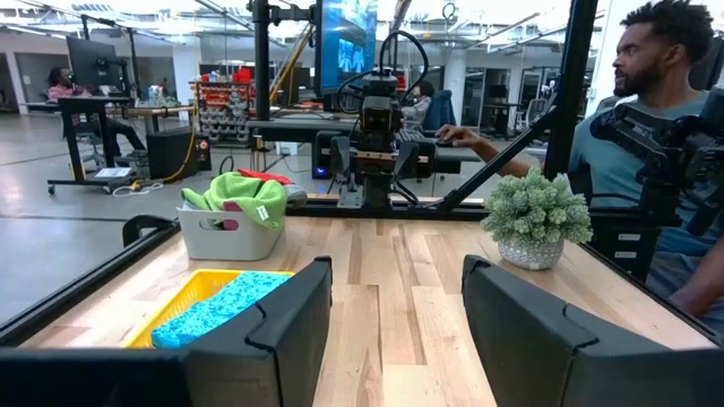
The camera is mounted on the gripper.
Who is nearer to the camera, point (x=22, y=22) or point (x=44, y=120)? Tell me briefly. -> Of point (x=22, y=22) and point (x=44, y=120), the one in front from the camera's view is point (x=22, y=22).
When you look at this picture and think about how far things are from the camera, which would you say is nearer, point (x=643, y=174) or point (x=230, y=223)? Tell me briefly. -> The nearer to the camera, of point (x=643, y=174) and point (x=230, y=223), is point (x=230, y=223).
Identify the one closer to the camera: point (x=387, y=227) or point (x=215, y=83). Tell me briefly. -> Looking at point (x=387, y=227) and point (x=215, y=83), the camera sits closer to point (x=387, y=227).
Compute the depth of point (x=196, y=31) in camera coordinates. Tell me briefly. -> Looking through the camera, point (x=196, y=31) is about 4.68 meters away.
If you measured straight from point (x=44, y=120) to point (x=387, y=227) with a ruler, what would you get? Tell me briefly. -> The direct distance between point (x=44, y=120) and point (x=387, y=227) works out to 6.80 meters.
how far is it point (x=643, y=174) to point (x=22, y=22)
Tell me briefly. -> The Euclidean distance from point (x=643, y=174) to point (x=22, y=22) measures 6.50 meters.
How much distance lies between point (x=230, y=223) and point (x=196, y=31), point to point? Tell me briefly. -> Between point (x=230, y=223) and point (x=196, y=31), the distance is 5.14 meters.
